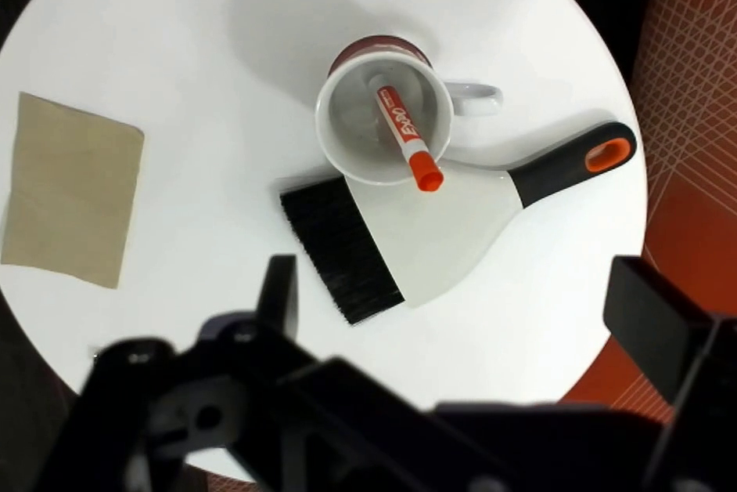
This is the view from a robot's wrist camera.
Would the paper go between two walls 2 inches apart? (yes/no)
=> No
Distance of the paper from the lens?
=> 19.4 inches
